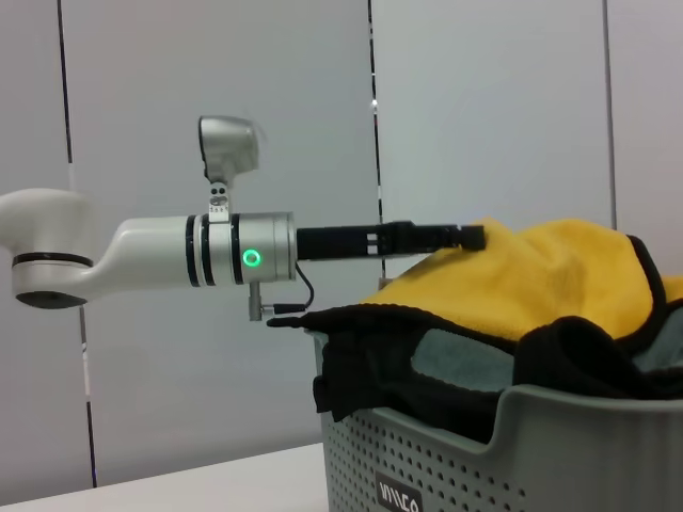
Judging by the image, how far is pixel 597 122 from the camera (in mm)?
597

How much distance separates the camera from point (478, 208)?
0.749 meters

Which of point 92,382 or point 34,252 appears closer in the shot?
point 34,252

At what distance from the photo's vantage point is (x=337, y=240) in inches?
18.62

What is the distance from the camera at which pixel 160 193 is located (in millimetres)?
792

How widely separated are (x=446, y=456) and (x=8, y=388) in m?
0.591

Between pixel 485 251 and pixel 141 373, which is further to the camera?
pixel 141 373

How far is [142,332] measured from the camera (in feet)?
2.614

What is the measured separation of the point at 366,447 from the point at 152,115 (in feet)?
1.701

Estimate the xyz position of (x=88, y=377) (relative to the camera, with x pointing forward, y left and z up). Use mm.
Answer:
(775, 310, -142)

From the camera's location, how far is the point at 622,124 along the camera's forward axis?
570 mm

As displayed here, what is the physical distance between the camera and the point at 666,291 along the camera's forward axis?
44.4 cm

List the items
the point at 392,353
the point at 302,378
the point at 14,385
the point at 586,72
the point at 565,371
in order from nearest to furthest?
the point at 565,371 → the point at 392,353 → the point at 586,72 → the point at 14,385 → the point at 302,378

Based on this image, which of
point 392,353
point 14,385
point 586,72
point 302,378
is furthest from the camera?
point 302,378

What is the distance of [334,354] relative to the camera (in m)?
0.448

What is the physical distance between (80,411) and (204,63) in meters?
0.446

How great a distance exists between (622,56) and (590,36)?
0.147ft

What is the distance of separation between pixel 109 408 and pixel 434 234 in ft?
1.657

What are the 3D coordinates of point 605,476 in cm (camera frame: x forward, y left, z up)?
(27.0, -10.6, -9.0)

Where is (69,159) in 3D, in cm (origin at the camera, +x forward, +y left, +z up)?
(74.8, 32.0, 11.3)

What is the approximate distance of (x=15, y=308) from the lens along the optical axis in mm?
740

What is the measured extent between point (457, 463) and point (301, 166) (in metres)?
0.580
